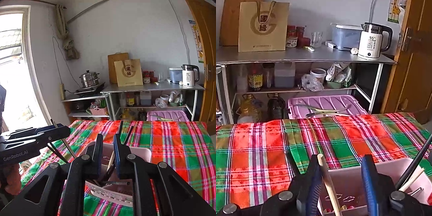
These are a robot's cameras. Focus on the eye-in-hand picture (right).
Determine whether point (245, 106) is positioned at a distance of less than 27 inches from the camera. No
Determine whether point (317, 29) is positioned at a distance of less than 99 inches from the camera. Yes
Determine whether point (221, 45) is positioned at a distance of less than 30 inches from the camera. No
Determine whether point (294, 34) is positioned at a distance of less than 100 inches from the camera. Yes
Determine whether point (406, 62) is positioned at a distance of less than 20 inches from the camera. No
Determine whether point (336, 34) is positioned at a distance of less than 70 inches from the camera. Yes
